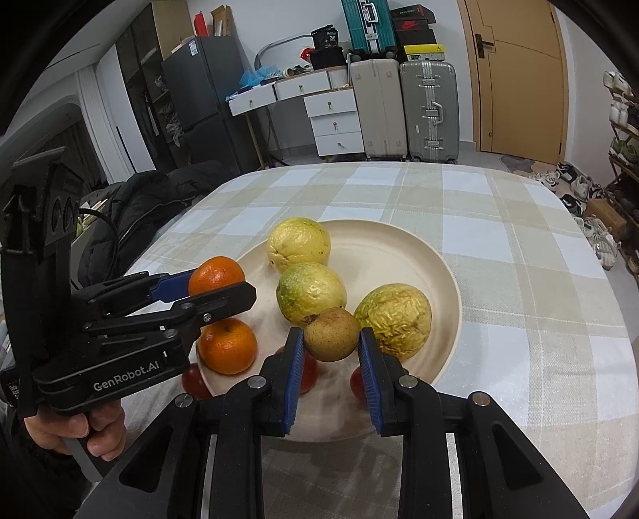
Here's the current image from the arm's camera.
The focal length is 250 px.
In three-dimensional space, how far apart are the small brown pear-like fruit at (331, 333) and the orange at (227, 345)? Use meters. Use a full sentence.
Measured point to point, the small brown pear-like fruit at (331, 333) and the orange at (227, 345) are 0.078 meters apart.
Is it more than 0.08 meters from the camera to the orange at (227, 345)?
yes
i need the depth for the black jacket at (131, 215)
Use meters. Use a full sentence.
The distance between the lens and the black jacket at (131, 215) is 0.540 meters.
What's the distance to the small brown pear-like fruit at (331, 333) from the camera position? Use meters. Use a full sentence.
Measured from the camera, the small brown pear-like fruit at (331, 333) is 0.109 meters away.
the depth at the cream plate at (439, 263)? Use meters. Use a full sentence.
The camera is separated from the cream plate at (439, 263) by 0.171 meters.
